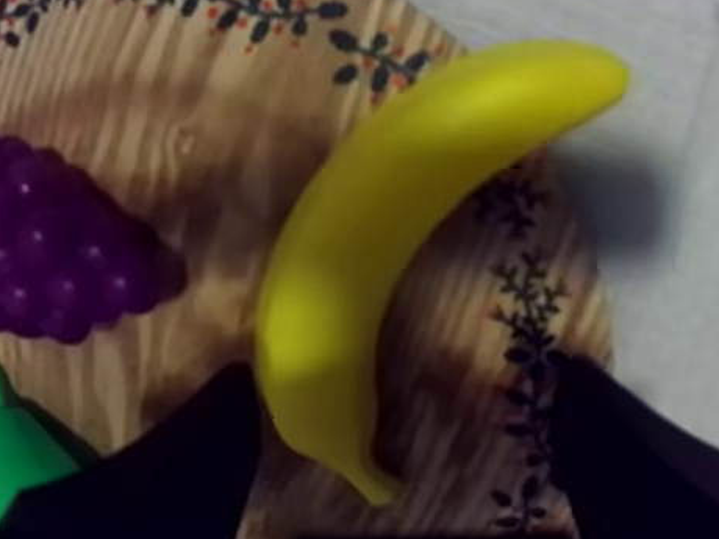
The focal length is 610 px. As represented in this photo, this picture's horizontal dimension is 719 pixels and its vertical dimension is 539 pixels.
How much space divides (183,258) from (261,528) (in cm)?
10.9

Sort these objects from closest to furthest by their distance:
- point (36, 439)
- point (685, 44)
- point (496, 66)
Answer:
1. point (496, 66)
2. point (685, 44)
3. point (36, 439)

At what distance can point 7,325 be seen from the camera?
17.0 centimetres

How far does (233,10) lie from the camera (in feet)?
0.600

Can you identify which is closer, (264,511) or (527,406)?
(527,406)

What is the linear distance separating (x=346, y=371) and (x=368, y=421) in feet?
0.073

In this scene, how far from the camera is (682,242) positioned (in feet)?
0.602

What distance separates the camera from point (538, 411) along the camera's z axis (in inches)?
7.42

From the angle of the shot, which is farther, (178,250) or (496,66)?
(178,250)

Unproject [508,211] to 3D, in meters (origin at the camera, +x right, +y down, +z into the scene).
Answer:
(0.045, -0.018, 0.179)

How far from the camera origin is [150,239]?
0.612ft

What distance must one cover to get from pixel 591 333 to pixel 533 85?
81mm

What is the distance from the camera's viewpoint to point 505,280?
0.184 meters

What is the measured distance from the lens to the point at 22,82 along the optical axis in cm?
19.3

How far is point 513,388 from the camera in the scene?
189mm

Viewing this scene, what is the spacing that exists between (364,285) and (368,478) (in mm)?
71

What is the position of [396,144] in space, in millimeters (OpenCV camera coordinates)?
(9, -32, 154)

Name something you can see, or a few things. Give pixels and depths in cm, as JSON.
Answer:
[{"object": "wooden board", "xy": [232, 110], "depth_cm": 19.0}, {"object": "grapes", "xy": [5, 235], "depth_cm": 15.9}, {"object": "banana", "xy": [402, 235], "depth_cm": 16.2}]
